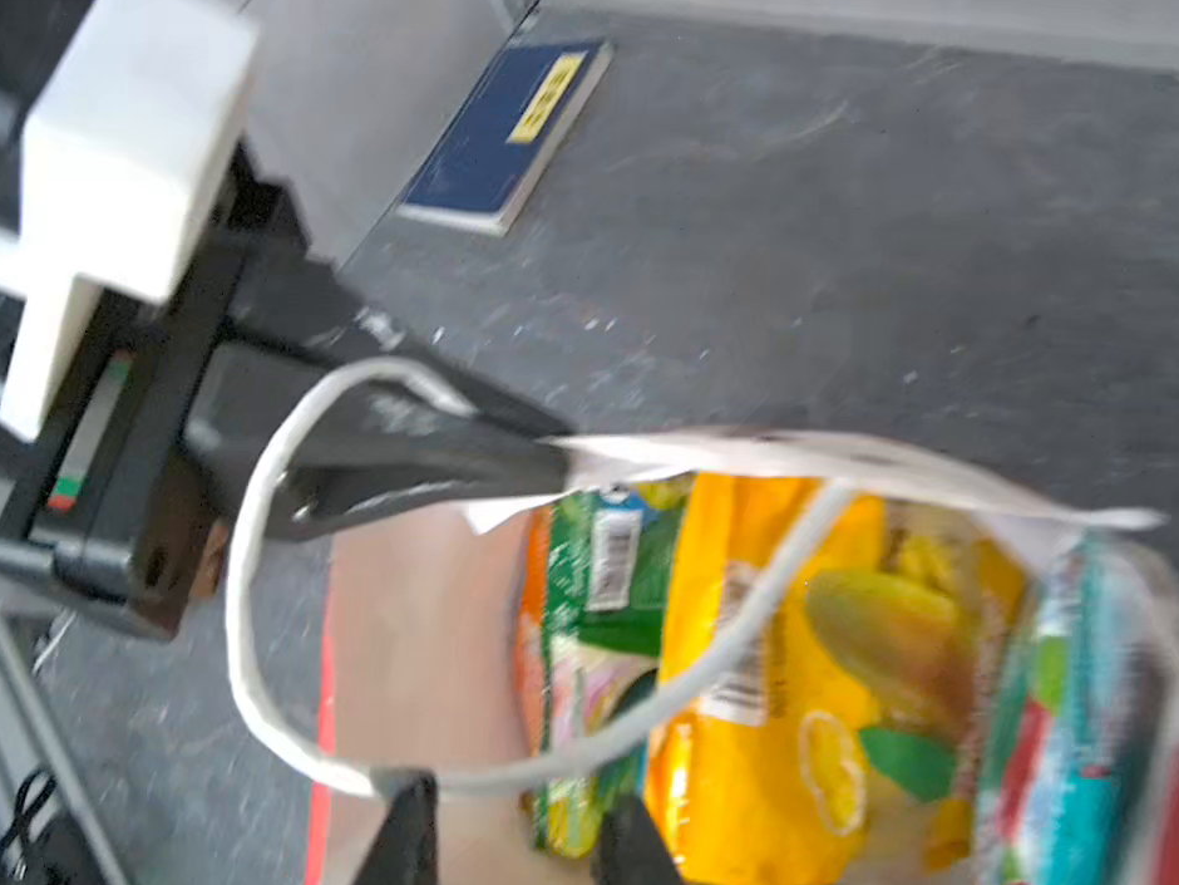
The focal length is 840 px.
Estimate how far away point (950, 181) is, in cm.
50.5
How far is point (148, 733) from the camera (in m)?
0.57
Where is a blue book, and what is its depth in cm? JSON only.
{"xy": [473, 185], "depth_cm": 69.9}
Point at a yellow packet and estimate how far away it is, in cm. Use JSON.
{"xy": [758, 776], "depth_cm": 26.4}
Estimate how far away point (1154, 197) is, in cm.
44.4
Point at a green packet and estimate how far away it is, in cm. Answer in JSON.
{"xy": [598, 573], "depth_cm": 30.6}
